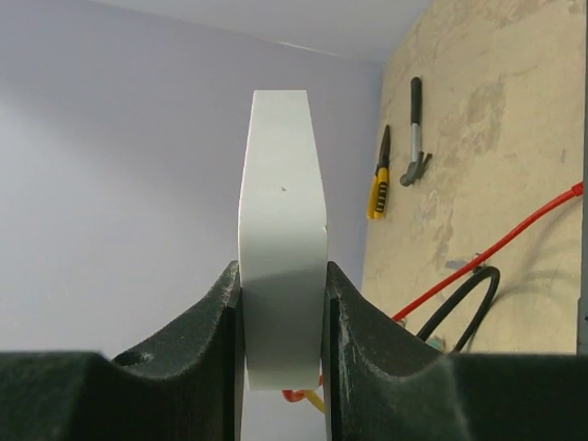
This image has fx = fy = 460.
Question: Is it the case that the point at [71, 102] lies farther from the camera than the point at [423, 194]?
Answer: Yes

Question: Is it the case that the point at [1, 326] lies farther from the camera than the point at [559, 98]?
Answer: Yes

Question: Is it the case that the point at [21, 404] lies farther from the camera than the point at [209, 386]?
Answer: No

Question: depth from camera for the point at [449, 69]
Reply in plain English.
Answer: The camera sees the point at [449, 69] at a depth of 58.6 cm.

